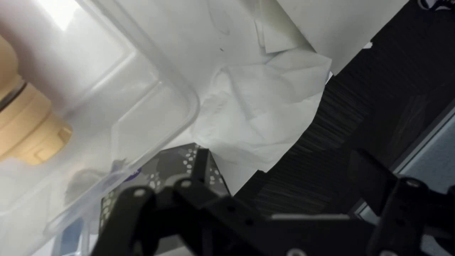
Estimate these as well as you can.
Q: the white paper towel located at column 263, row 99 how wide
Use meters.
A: 0.112 meters
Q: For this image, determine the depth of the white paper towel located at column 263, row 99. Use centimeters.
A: 28.8 centimeters
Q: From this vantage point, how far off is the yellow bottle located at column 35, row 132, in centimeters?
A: 17.6 centimeters
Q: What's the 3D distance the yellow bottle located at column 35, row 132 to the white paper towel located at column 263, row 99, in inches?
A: 8.1 inches
